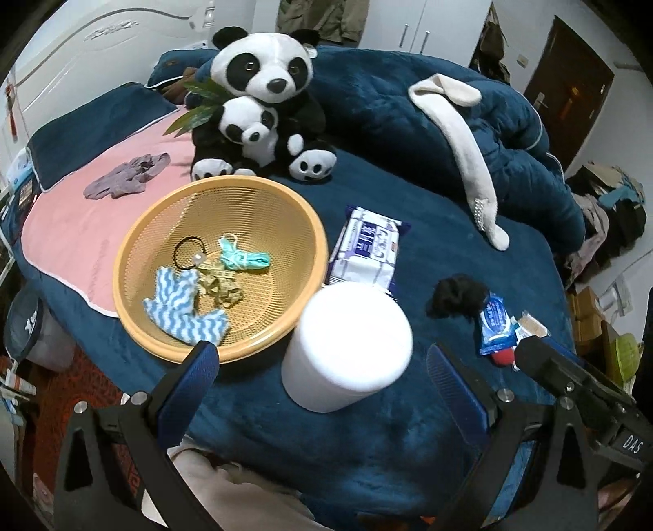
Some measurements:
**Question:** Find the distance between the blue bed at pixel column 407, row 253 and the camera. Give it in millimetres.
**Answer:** 453 mm

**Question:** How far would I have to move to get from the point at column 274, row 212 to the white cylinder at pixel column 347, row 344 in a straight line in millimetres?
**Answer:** 239 mm

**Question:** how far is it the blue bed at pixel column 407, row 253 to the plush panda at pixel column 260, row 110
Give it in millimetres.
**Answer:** 385 mm

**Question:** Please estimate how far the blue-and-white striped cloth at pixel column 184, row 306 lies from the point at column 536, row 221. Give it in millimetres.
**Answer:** 959 mm

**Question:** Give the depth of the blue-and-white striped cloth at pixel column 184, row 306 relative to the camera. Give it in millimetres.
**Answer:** 277 mm

